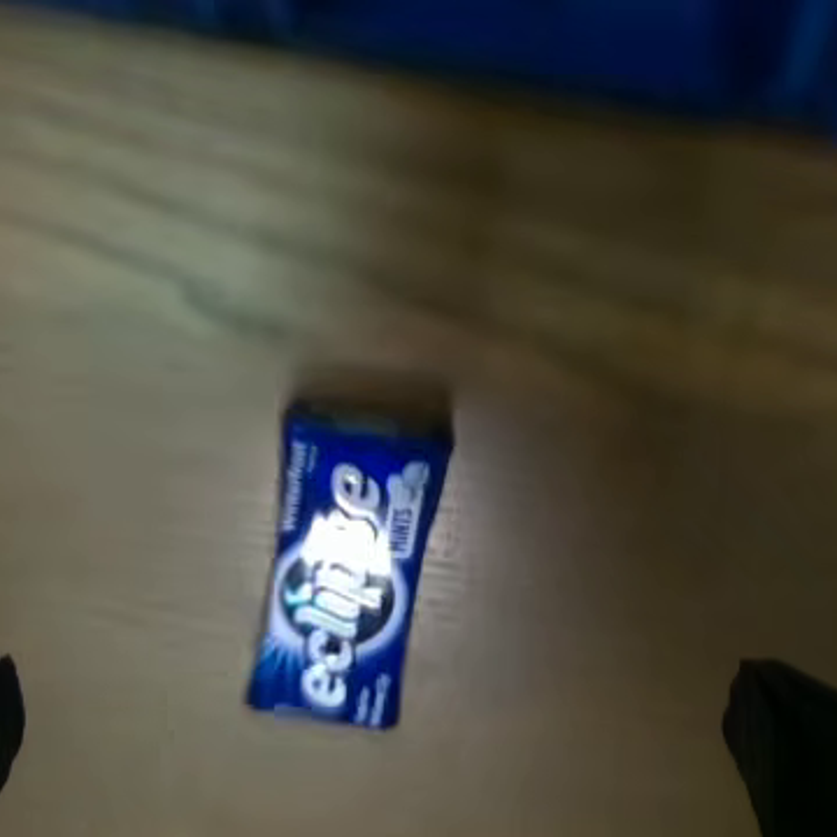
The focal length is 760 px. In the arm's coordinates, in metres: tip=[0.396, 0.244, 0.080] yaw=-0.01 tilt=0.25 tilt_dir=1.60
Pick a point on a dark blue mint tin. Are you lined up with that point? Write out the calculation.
Dark blue mint tin: pixel (363, 456)
Going straight down, the gripper lands at: (390, 489)
Offset right in the picture ≈ -0.006 m
Offset up in the picture ≈ 0.007 m
Picture right, in the arm's axes = (cos(yaw), sin(yaw)) = (cos(-0.01), sin(-0.01)) = (1.000, -0.010)
Picture up, in the arm's axes = (-sin(yaw), cos(yaw)) = (0.010, 1.000)
Move = offset right × picture right + offset up × picture up = -0.006 × (1.000, -0.010) + 0.007 × (0.010, 1.000) = (-0.006, 0.007) m
Target = tip + move = (0.396, 0.244) + (-0.006, 0.007) = (0.390, 0.251) m
Distance to move = √((-0.006)² + 0.007²) = 0.009 m
Lined up (within 0.02 m)? 0.009 < 0.02, so yes
